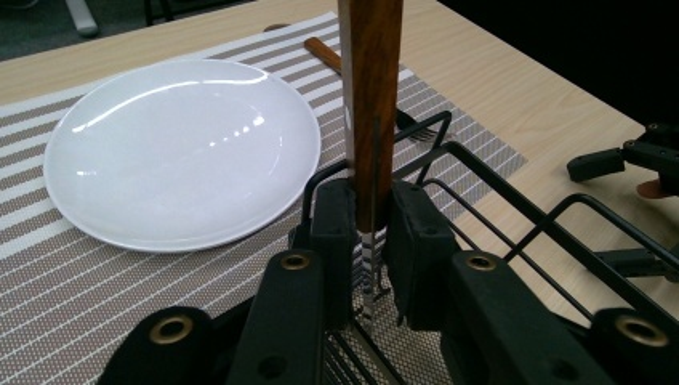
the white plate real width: 19.5 cm
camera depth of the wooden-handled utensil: 8.1 cm
